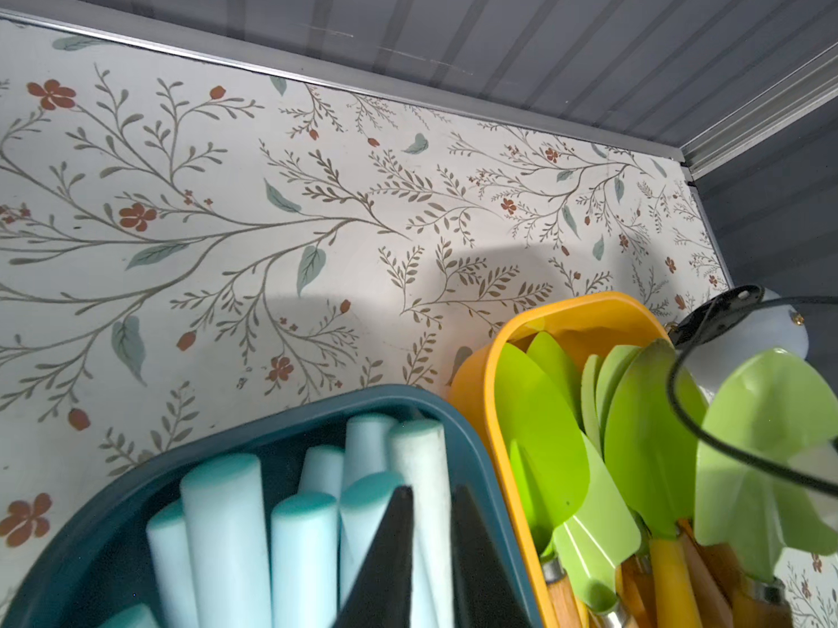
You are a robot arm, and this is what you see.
gripper pushed 7 centimeters where it points... still short of the shovel at x=650, y=448?
yes

How should I move, left or right, to get my gripper in line with the shovel at x=650, y=448?
right

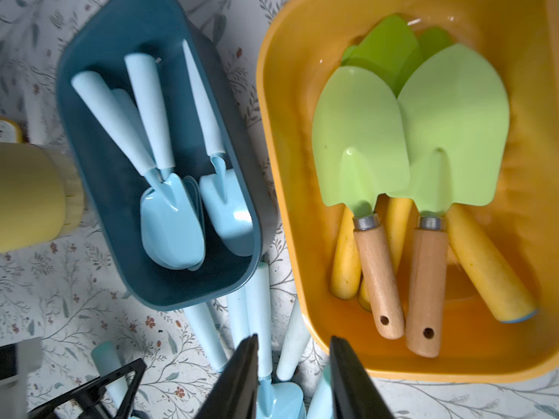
gripper pushed 11 centimeters where it points... still short of the yellow handle at x=511, y=303?
no

How should I move, left or right, to get my gripper in line with the yellow handle at x=511, y=303?
right

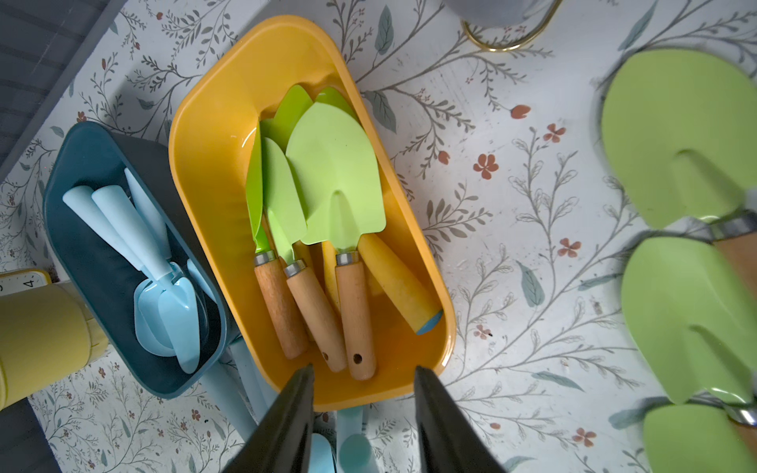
gripper pushed 6 centimeters where it points... still short of the yellow handle at x=419, y=306?
yes

How should I move, left or right, to get my gripper in line with the yellow box at x=285, y=54?
left

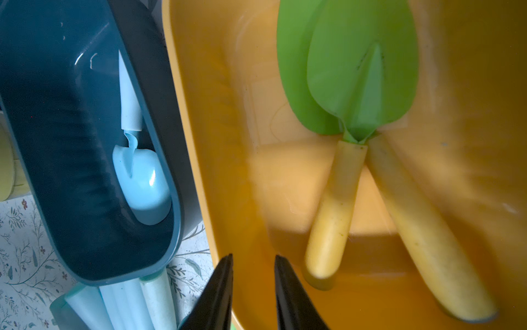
How should I move, left or right, to get my gripper in line with the wooden handle at x=447, y=271?
right

